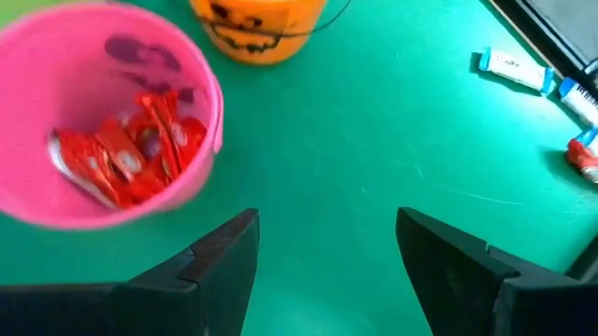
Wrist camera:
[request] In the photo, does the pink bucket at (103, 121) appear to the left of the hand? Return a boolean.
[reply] true
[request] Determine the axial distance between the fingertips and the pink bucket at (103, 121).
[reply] 16.5 centimeters
